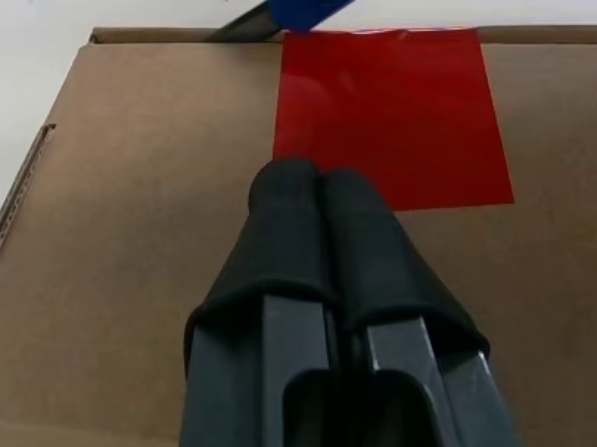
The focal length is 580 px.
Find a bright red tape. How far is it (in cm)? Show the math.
Location: (392, 106)
Edges: (277, 122), (496, 117)
Apparent span = √((496 - 277)² + (122 - 117)²) = 219 px
Real span ≈ 4.6 cm
Depth = focal length · real span / apparent span = 580 · 4.6 / 219 = 12.2 cm
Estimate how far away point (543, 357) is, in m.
0.089
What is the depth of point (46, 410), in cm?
9.1
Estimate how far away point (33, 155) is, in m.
0.128
